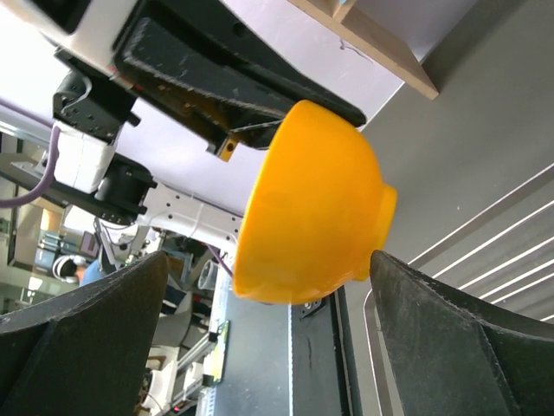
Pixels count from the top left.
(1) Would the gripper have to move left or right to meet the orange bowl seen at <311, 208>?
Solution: right
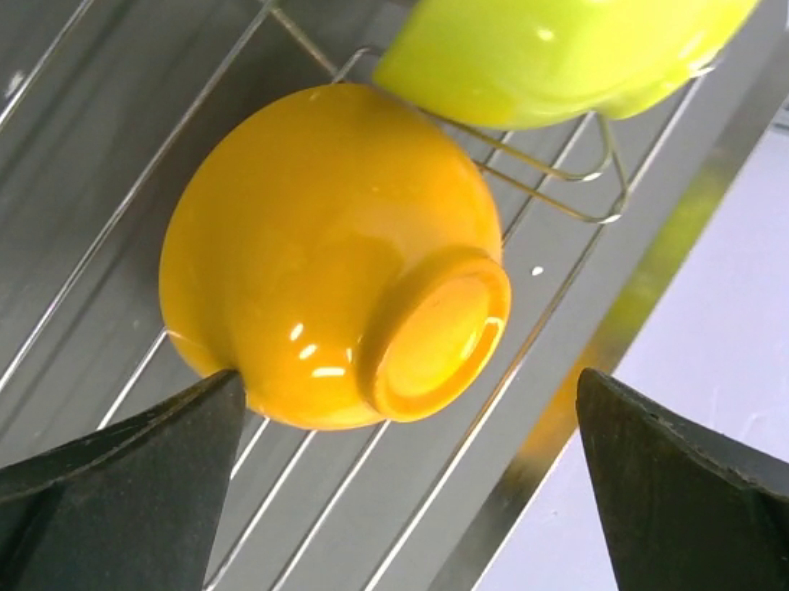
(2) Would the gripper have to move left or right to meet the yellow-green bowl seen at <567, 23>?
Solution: right
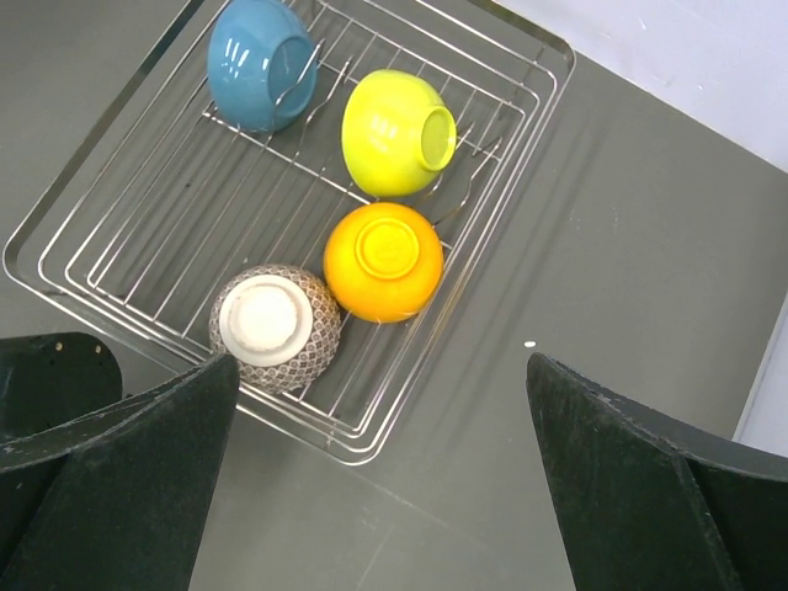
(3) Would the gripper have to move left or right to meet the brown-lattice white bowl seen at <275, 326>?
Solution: left
